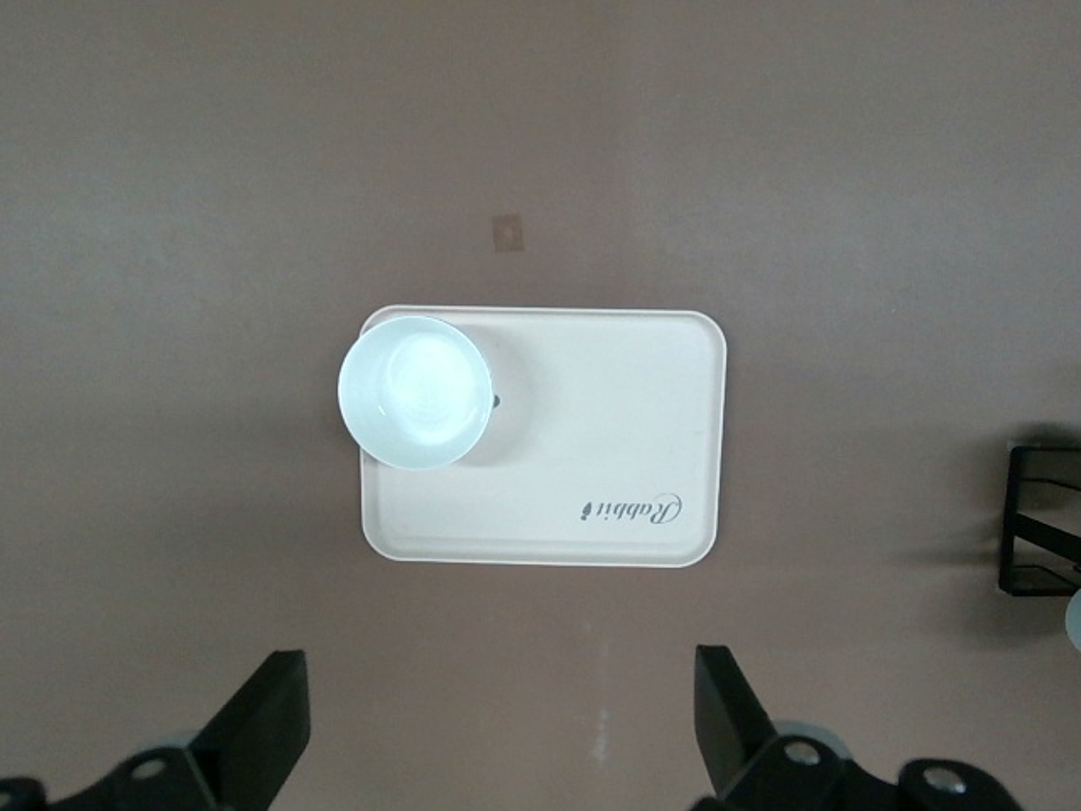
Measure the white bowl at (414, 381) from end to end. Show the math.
Real size: about 11.9 cm
Endpoints: (338, 392), (492, 392)
Size in pixels = 492 - 338 = 154 px
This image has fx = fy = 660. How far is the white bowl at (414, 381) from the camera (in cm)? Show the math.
Depth = focal length * real size / size in pixels = 660 * 11.9 / 154 = 51.0 cm
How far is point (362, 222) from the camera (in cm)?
54.3
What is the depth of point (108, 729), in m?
0.607
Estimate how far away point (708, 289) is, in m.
0.545
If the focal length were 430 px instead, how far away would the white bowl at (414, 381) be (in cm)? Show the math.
Depth = focal length * real size / size in pixels = 430 * 11.9 / 154 = 33.2 cm
